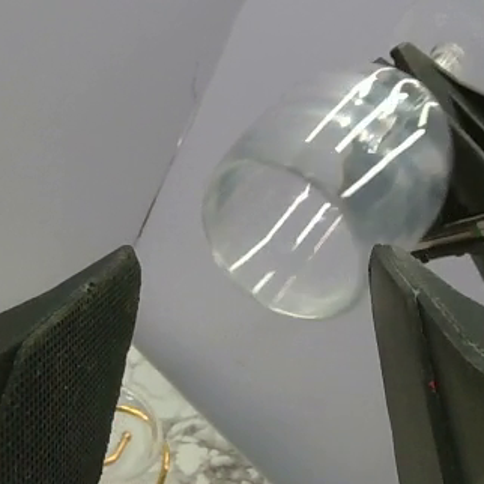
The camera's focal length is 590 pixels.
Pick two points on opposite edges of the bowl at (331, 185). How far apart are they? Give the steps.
Real span ≈ 10.2 cm
Opposite edges: (235, 283), (426, 88)
Span in pixels = √((426 − 235)² + (283 − 88)²) = 273 px
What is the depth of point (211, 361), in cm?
92.0
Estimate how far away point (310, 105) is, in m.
0.209
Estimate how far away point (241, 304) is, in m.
0.882
